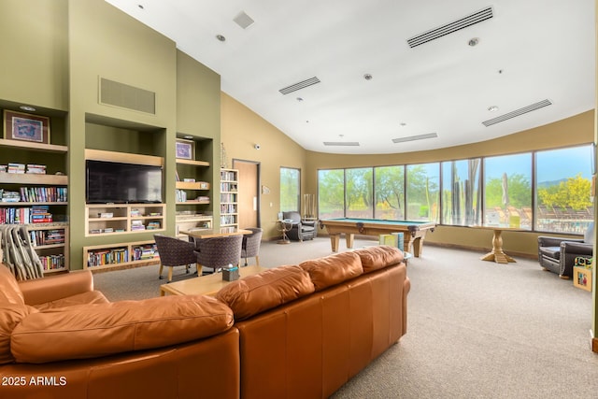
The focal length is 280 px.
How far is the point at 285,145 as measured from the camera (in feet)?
29.4

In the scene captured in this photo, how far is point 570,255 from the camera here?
4.32m

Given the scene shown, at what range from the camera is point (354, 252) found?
207cm

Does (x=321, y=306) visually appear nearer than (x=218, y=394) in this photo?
No

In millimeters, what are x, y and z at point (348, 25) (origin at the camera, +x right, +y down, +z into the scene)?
(727, -2529, 4137)

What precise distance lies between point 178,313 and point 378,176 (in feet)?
27.5

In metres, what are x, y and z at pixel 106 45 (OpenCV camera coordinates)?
(-3.30, -2.63, 4.86)

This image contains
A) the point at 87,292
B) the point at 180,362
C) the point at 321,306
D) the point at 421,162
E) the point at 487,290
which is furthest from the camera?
the point at 421,162

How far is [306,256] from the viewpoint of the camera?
6.16 meters

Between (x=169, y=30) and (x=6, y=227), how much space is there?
14.5ft

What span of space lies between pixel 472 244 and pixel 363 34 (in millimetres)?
5522

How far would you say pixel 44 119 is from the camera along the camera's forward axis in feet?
15.6

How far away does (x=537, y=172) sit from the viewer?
20.1 ft

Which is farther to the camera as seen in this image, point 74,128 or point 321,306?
point 74,128

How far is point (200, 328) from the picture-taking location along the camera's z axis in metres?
1.10

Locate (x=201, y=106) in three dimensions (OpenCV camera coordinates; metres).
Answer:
(-2.14, -2.02, 6.22)

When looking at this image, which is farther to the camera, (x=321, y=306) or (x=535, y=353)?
(x=535, y=353)

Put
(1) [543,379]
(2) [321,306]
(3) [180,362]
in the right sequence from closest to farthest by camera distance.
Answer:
(3) [180,362], (2) [321,306], (1) [543,379]

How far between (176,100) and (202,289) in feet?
14.8

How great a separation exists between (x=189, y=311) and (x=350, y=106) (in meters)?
6.00

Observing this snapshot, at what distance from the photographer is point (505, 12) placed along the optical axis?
3461 mm

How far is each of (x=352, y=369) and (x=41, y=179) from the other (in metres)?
5.29

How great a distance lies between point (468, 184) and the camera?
720 centimetres
